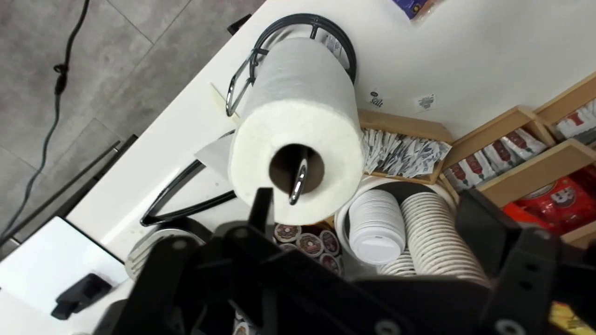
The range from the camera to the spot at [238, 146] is 24.8 centimeters.
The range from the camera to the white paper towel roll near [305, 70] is 30.4 centimeters.
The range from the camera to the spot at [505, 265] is 9.2 centimeters.
